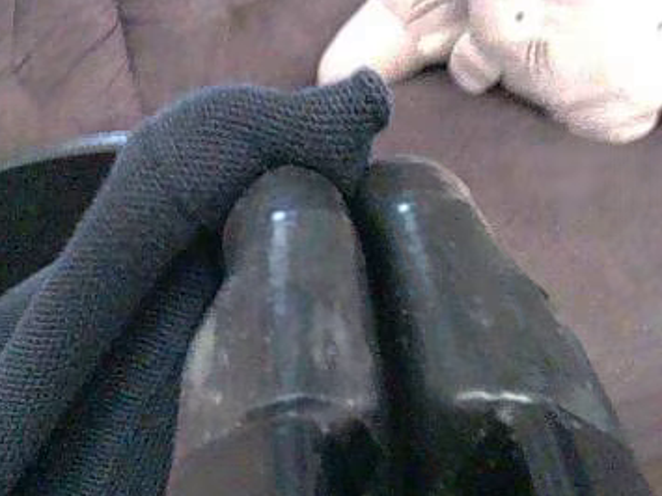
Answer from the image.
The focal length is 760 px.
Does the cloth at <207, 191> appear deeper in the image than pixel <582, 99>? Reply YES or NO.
NO
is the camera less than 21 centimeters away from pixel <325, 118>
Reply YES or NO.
YES
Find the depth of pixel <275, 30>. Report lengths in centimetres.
93.2
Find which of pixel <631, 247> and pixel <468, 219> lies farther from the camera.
pixel <631, 247>
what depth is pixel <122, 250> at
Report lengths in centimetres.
8.7
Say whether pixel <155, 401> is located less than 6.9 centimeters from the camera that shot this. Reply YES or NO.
NO
